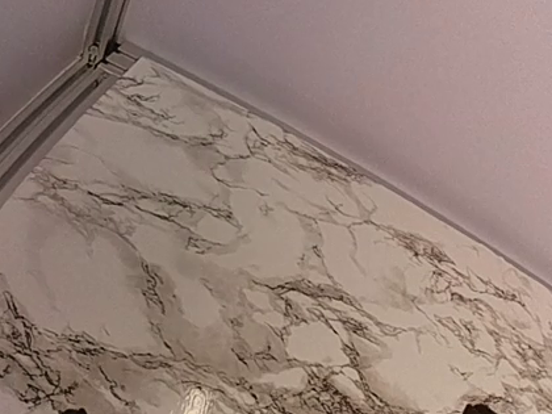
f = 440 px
<question>which of point column 5, row 5 and point column 458, row 338 does the camera see from farther away
(A) point column 5, row 5 (B) point column 458, row 338</question>
<answer>(B) point column 458, row 338</answer>
<question>which of point column 364, row 367 and point column 250, row 84 does the camera see from farther away
(A) point column 250, row 84 (B) point column 364, row 367</question>
<answer>(A) point column 250, row 84</answer>
<question>which of point column 45, row 120 and point column 475, row 354 does the camera see from farther away
(A) point column 475, row 354 (B) point column 45, row 120</question>
<answer>(A) point column 475, row 354</answer>
<question>What's the distance between point column 458, row 338 and point column 475, row 354?
(A) 0.028 m (B) 0.057 m (C) 0.040 m</question>
<answer>(A) 0.028 m</answer>
<question>Tell me the distance between the camera and point column 36, row 126.
(A) 0.519 m (B) 0.349 m</question>
<answer>(B) 0.349 m</answer>
<question>Distance between point column 250, row 84 and point column 364, row 367 please
(A) 0.338 m (B) 0.188 m (C) 0.105 m</question>
<answer>(A) 0.338 m</answer>
<question>Estimate the true distance between point column 36, row 126 and point column 5, row 5.
(A) 0.059 m (B) 0.215 m (C) 0.411 m (D) 0.113 m</question>
<answer>(D) 0.113 m</answer>
